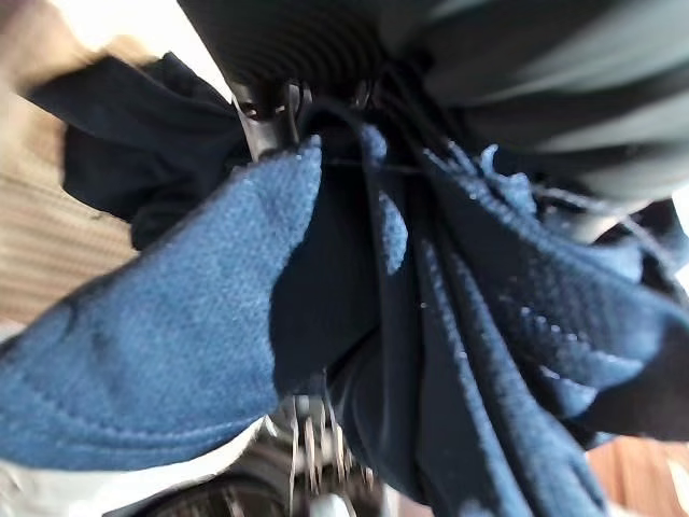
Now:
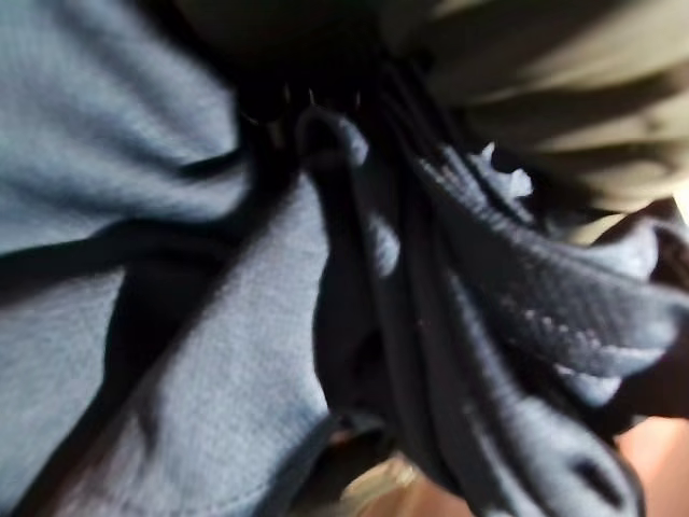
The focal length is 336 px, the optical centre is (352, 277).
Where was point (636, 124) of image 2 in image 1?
on the gripper
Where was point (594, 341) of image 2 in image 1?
moved
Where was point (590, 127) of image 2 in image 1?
on the gripper
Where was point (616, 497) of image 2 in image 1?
on the gripper
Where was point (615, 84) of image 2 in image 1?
on the gripper
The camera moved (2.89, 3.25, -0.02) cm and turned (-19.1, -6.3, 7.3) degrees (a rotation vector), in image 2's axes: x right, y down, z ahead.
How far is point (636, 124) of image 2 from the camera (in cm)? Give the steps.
In image 1: it moves with the camera, so can't triangulate
Depth ≈ 5.3 cm
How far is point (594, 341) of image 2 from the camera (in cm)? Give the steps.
In image 1: it moved, so can't triangulate
Depth ≈ 5.3 cm
